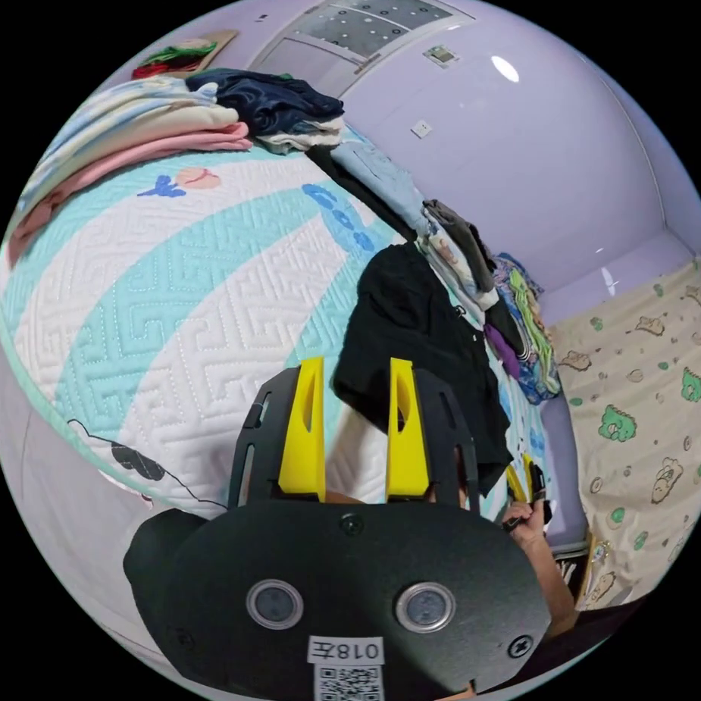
depth from camera for pixel (x=492, y=340)
Give it in millimetres. Format: JSON Answer: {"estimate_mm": 873}
Is pixel (x=239, y=220) in front of pixel (x=230, y=398), as seen from the camera? Format: JSON Answer: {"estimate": false}
I want to know how far pixel (x=214, y=513) is from the camera. Give it in millimetres. Format: JSON Answer: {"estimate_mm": 115}
Looking at this photo, is pixel (x=361, y=330) or pixel (x=176, y=345) farther from where the picture was taken? Format: JSON Answer: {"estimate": "pixel (x=361, y=330)"}
What distance separates pixel (x=230, y=398) from pixel (x=176, y=345)? Give it in millimetres. Format: JSON Answer: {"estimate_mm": 68}
